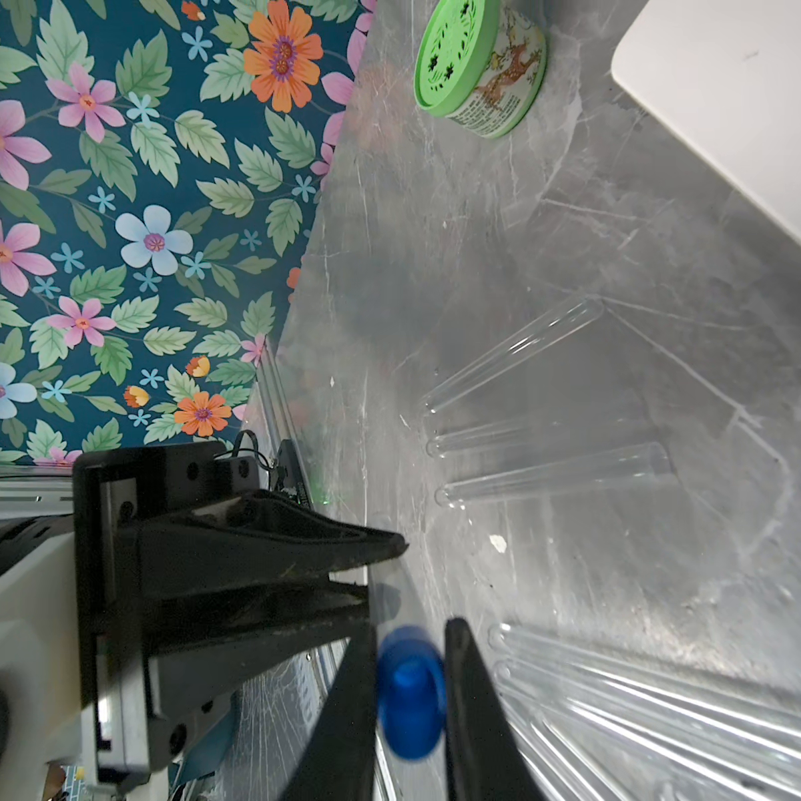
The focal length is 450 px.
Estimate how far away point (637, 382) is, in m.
0.20
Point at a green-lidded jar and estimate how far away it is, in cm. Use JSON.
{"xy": [482, 54], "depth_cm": 24.0}
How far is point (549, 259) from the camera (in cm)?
24.6
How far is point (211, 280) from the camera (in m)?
0.66
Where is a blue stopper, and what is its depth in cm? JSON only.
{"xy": [410, 669], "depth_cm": 8.8}
